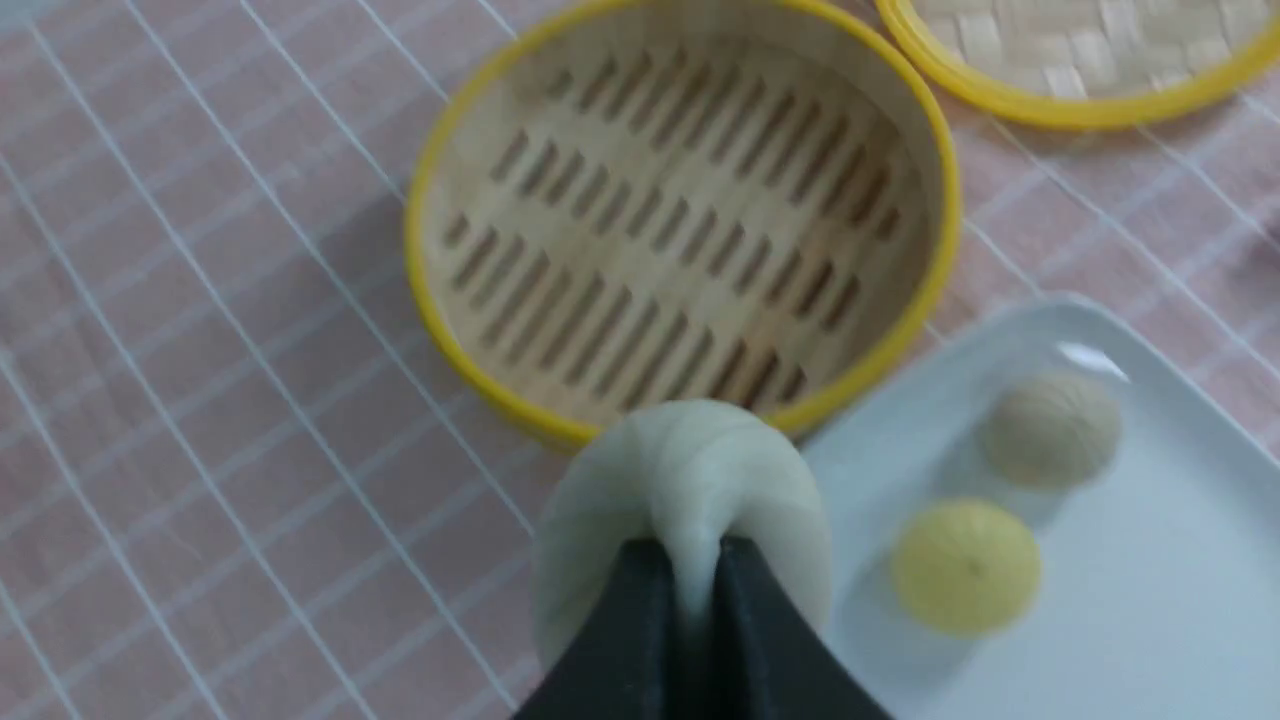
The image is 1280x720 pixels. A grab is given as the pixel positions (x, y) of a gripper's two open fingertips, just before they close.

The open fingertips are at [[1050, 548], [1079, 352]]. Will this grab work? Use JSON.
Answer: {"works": true}

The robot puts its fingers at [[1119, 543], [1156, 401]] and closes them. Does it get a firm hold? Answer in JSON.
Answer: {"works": false, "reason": "misses"}

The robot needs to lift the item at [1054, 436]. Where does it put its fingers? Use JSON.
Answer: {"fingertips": [[983, 372], [1095, 511]]}

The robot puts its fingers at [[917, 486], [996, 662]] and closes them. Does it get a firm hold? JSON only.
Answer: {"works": true}

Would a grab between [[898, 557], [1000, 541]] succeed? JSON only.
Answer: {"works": false, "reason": "too_narrow"}

